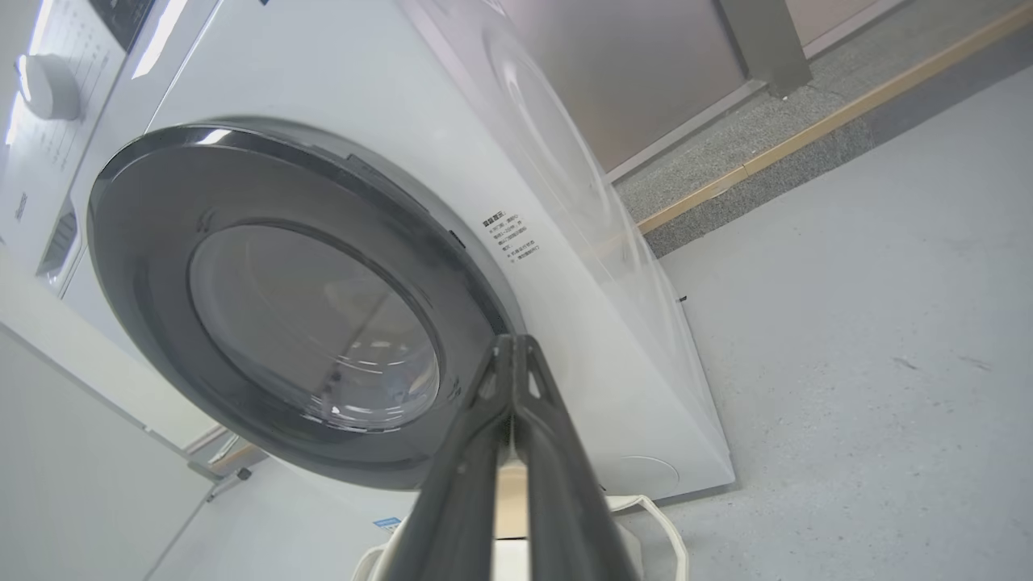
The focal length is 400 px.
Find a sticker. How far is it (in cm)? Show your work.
Position in the image: (507, 228)
Edge pixels: (496, 213), (526, 257)
Size in pixels = √((526 − 496)² + (257 − 213)²) = 53 px
Actual size ≈ 4.6 cm
Distance = focal length × actual size ÷ size in pixels = 400 × 4.6 ÷ 53 = 34.7 cm
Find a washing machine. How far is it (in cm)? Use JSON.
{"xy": [342, 206], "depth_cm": 31.2}
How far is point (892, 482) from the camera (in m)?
0.423
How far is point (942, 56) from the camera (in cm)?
74.0
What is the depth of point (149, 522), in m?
1.596
